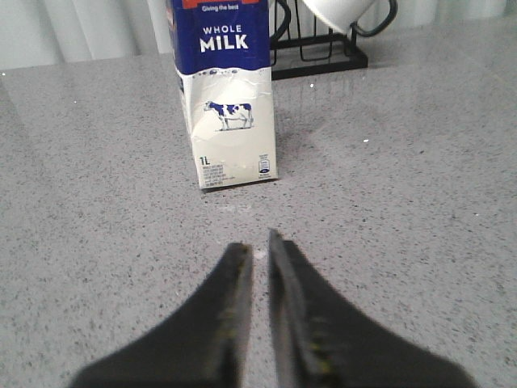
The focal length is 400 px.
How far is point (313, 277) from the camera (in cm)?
9.3
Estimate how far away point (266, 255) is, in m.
0.302
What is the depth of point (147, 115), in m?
0.510
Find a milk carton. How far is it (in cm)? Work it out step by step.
Location: (220, 36)
Edges: (181, 94), (271, 89)
Size in the image = √((271 - 181)² + (94 - 89)²) = 90 px
Actual size ≈ 7.1 cm
Distance from the camera = focal length × actual size / size in the image = 400 × 7.1 / 90 = 31.6 cm
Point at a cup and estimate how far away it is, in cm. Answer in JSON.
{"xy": [340, 15], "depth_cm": 50.7}
